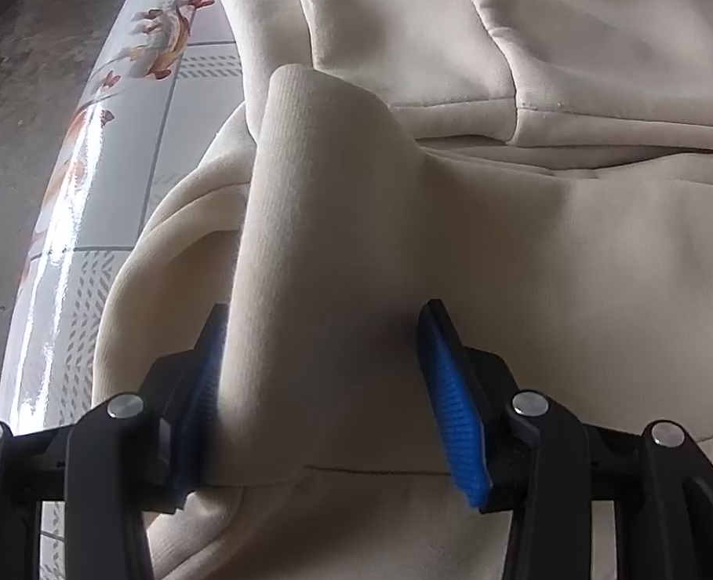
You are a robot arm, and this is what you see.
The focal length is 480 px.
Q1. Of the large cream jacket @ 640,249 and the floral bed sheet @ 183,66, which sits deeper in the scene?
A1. the floral bed sheet

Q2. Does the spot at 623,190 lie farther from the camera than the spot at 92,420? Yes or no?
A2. yes

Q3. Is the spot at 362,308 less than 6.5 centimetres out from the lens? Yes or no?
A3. no

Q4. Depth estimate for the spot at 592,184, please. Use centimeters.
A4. 13.8 centimetres

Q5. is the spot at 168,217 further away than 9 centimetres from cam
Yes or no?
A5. yes

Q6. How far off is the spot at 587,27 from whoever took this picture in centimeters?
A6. 16.4 centimetres

